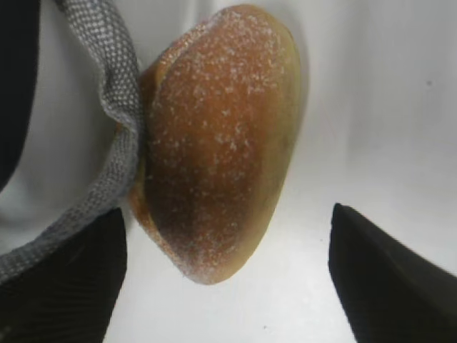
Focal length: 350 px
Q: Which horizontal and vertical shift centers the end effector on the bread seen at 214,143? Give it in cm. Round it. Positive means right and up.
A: [0, 3]
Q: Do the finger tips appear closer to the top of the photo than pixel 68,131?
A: no
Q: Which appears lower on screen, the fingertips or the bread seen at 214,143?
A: the fingertips
